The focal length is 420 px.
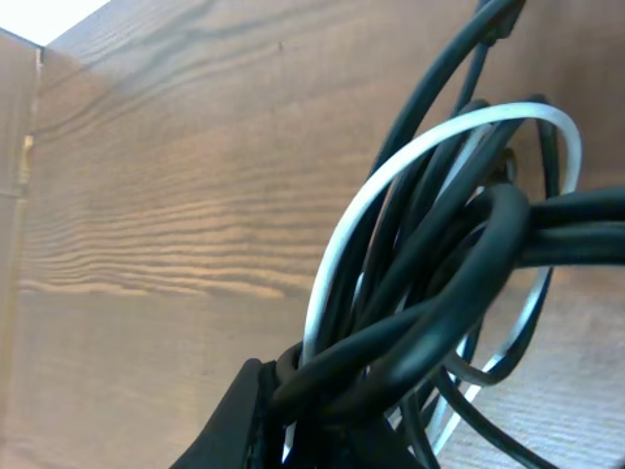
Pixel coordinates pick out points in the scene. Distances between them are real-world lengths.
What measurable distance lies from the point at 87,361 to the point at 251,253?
0.250m

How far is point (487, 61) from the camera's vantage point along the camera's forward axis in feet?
0.788

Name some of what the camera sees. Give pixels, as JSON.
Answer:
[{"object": "white cord", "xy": [520, 112]}, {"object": "black cord", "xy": [461, 266]}]

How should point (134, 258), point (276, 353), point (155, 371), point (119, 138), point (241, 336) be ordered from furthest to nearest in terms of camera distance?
point (119, 138)
point (134, 258)
point (155, 371)
point (241, 336)
point (276, 353)

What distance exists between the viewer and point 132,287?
1.333 ft

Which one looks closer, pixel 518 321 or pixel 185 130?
pixel 518 321

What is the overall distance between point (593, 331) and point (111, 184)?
0.441 metres

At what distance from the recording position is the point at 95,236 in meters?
0.454

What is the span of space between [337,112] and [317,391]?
249mm

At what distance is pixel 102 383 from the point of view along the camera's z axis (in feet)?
1.367

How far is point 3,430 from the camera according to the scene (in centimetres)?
52.9

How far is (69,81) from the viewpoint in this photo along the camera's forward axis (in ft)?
1.767

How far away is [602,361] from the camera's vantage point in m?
0.195

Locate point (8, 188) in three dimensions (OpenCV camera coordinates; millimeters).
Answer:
(-412, -63, 556)

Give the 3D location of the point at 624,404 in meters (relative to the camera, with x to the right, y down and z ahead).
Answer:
(0.138, 0.075, 0.189)

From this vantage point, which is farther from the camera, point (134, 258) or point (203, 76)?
point (134, 258)

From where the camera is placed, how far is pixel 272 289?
0.308 m
